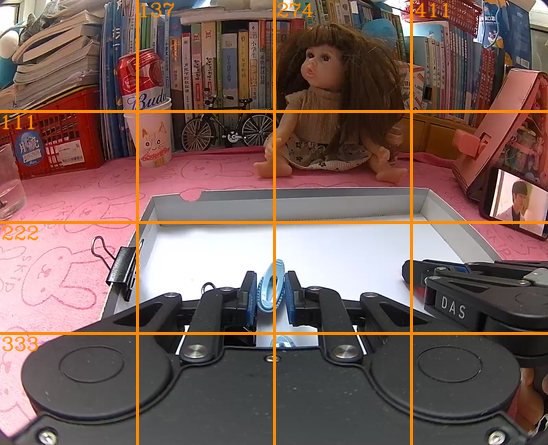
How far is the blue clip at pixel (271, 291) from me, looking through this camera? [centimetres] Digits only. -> 15.7
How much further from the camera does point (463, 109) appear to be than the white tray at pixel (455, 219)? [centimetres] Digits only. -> 23.0
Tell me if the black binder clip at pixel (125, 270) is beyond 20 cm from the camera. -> No.
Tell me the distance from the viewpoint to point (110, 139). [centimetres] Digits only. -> 38.3
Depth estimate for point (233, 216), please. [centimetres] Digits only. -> 23.8
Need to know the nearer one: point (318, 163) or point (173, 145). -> point (318, 163)
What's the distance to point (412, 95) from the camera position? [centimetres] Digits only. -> 40.4
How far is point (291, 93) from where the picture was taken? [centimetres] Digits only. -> 36.3
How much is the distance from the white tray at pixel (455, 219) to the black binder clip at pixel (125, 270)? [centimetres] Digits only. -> 29.9
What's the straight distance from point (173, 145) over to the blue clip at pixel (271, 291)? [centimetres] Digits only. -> 36.1
